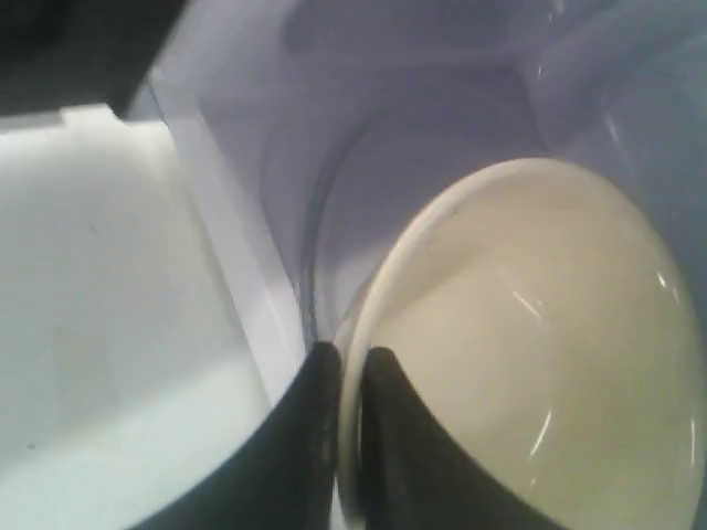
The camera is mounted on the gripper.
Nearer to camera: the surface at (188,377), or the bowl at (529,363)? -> bowl at (529,363)
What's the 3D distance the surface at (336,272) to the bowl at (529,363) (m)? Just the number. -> 0.122
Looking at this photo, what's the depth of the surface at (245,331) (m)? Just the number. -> 0.262
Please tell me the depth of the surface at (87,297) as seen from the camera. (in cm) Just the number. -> 23.1
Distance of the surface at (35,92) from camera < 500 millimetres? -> yes
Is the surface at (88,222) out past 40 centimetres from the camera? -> no
